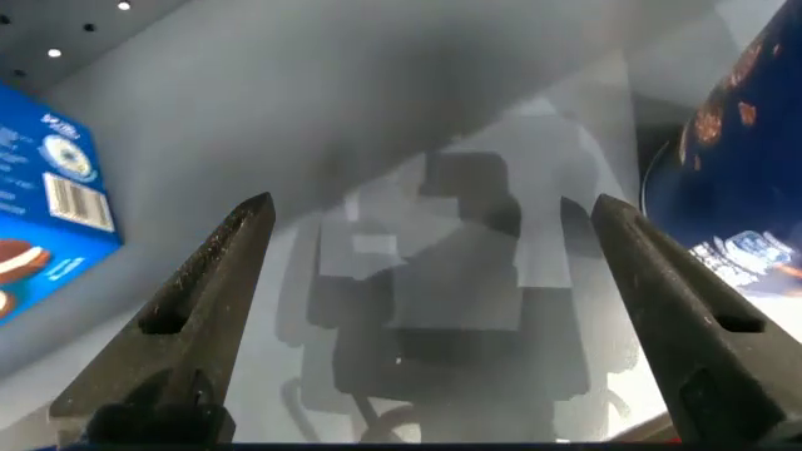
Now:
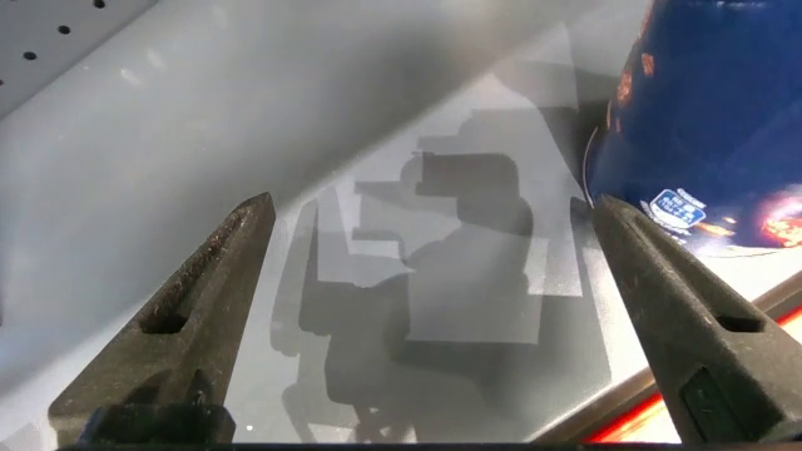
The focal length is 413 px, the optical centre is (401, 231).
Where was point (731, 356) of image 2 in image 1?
on the gripper
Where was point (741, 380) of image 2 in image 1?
on the gripper
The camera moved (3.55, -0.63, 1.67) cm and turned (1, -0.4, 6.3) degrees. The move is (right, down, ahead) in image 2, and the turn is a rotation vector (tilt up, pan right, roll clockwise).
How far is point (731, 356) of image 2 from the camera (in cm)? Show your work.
In image 1: it moves with the camera, so can't triangulate
Depth by eye ~ 7.0 cm
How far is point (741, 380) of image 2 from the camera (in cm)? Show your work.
In image 1: it moves with the camera, so can't triangulate
Depth by eye ~ 6.8 cm
